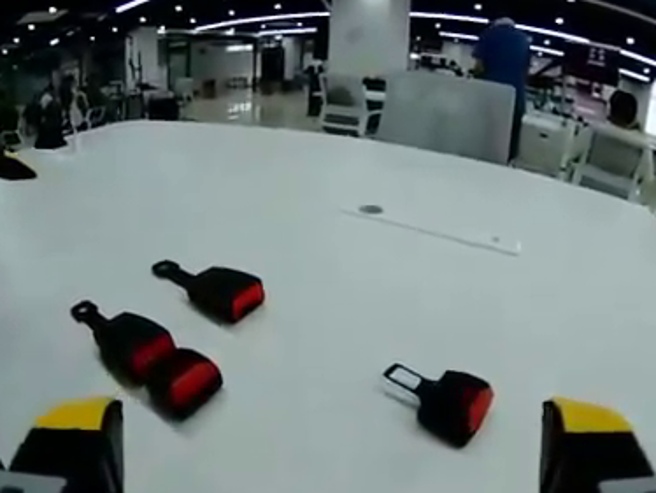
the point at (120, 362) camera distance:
9.9 in
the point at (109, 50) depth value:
195.8 in
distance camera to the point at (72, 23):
171.0 in
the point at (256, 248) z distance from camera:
19.1 in
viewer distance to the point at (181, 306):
14.2 in
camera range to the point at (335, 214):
23.6 in
